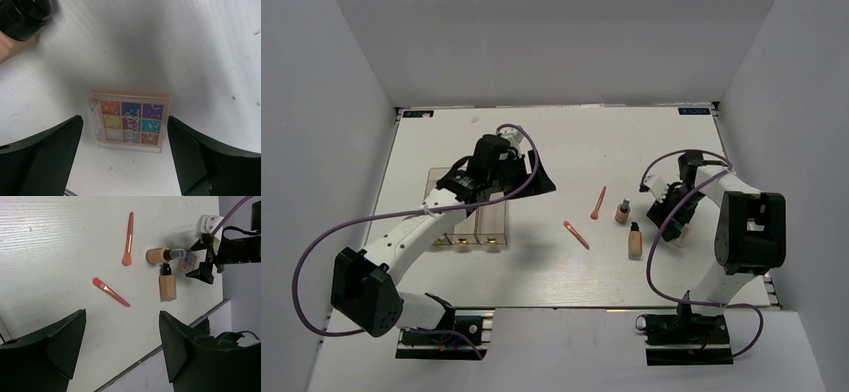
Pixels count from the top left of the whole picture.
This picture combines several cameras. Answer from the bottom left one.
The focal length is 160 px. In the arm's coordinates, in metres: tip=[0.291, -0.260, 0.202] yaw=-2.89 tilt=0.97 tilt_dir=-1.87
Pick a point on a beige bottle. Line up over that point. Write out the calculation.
Beige bottle: at (158, 255)
Where the gripper would land: (64, 296)
Error right in the image: about 0.195 m
Error up in the image: about 0.086 m
Image right, in the arm's axes = (cos(yaw), sin(yaw)) = (cos(-2.89), sin(-2.89)) = (-0.969, -0.249)
Image up, in the arm's axes = (-sin(yaw), cos(yaw)) = (0.249, -0.969)
Move = error right * image right + error up * image up = 0.195 * (-0.969, -0.249) + 0.086 * (0.249, -0.969) = (-0.168, -0.132) m
Goal = tip + move = (0.291, -0.260) + (-0.168, -0.132) = (0.123, -0.392) m
Distance to move = sqrt((-0.168)^2 + (-0.132)^2) = 0.214 m
Lined up before the move (within 0.02 m)? 0.214 >= 0.02, so no
